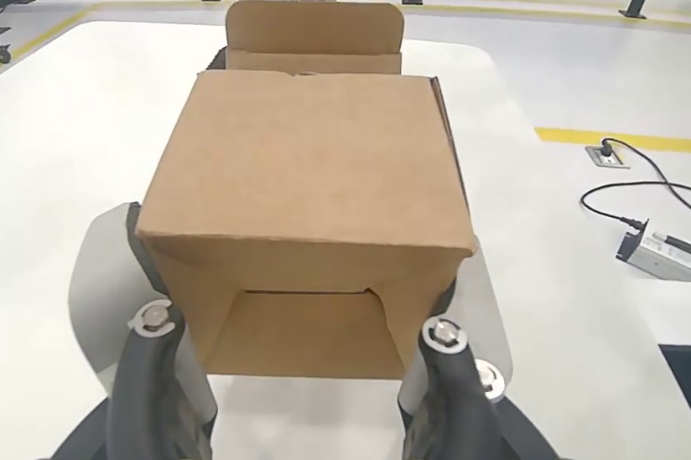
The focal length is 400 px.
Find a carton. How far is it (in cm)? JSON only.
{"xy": [314, 163], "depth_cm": 10.5}
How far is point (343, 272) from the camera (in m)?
0.100
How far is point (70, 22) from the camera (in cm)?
257.6
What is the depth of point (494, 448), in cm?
6.7
